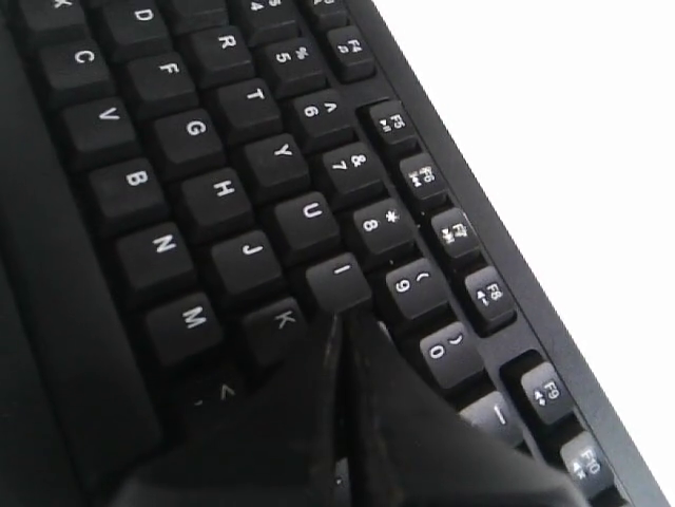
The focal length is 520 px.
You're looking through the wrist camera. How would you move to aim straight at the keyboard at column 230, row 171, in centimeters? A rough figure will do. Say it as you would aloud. left three centimetres, then up four centimetres
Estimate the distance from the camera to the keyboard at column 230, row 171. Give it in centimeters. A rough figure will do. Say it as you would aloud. fourteen centimetres
